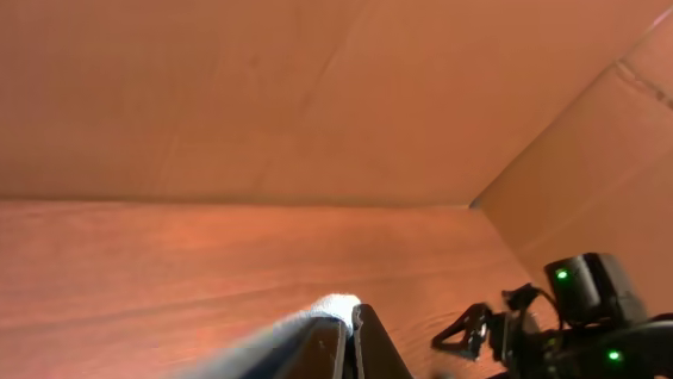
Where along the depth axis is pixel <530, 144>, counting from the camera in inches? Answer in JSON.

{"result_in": 38.1}

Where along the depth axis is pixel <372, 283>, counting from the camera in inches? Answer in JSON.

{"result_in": 26.4}

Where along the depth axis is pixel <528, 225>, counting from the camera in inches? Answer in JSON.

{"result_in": 38.8}

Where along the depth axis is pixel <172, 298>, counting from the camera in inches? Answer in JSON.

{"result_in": 19.1}

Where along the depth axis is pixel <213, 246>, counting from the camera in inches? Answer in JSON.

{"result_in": 22.3}

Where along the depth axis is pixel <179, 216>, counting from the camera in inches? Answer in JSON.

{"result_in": 22.6}

